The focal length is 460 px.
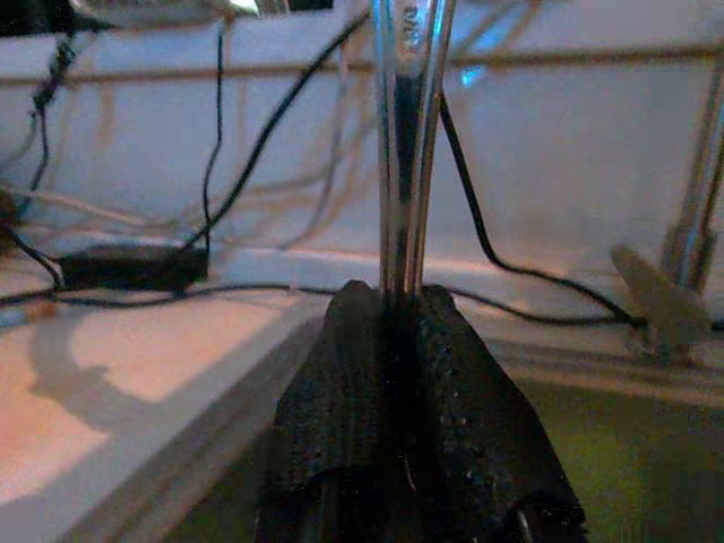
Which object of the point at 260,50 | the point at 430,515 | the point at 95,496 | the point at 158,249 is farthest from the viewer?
the point at 158,249

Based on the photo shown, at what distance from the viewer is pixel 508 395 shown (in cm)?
6.5

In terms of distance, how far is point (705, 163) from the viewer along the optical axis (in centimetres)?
27.6

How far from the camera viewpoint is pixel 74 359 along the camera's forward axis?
1.051 feet

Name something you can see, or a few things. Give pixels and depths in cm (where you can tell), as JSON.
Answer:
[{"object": "white back wall", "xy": [283, 135]}, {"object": "shiny metal spoon handle", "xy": [405, 135], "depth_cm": 7.7}]

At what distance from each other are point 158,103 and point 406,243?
0.43 meters

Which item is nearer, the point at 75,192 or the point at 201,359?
the point at 201,359

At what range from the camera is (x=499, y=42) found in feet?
1.03

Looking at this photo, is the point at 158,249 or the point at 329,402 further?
the point at 158,249

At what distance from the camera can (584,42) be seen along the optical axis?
0.30 meters

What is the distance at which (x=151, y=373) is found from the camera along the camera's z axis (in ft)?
0.99

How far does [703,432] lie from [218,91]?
1.443ft

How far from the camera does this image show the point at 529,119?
33.4cm

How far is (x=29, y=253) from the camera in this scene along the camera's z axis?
0.48 meters

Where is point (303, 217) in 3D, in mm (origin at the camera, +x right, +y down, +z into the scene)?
(-50, -44, 420)

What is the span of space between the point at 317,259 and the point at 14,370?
0.24m

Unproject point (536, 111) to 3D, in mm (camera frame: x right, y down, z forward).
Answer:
(132, -113, 331)

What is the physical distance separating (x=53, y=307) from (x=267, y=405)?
267 millimetres
